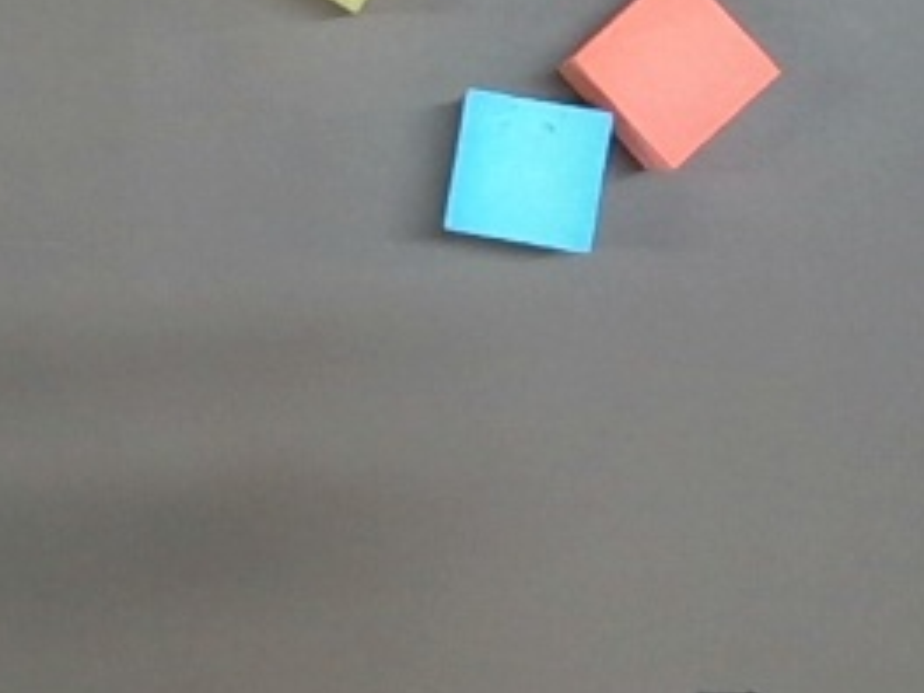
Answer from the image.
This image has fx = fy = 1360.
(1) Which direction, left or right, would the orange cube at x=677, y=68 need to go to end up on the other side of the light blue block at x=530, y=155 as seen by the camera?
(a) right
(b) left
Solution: (b)
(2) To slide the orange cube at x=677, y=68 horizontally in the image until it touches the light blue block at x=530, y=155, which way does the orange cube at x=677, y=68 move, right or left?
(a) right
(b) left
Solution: (b)
